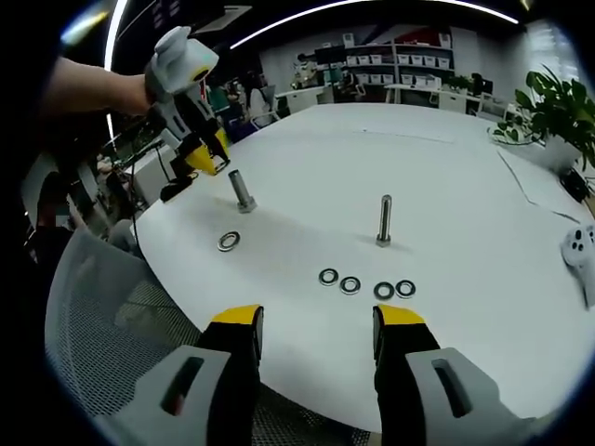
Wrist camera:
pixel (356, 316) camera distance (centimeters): 15
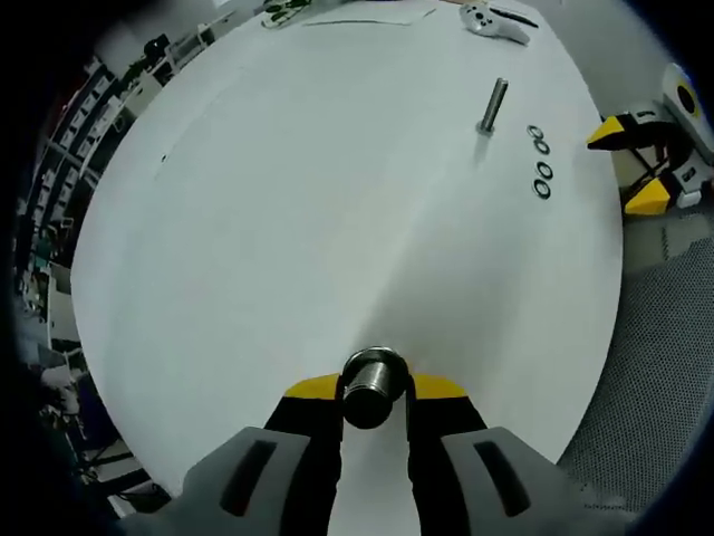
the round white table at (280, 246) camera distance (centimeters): 17
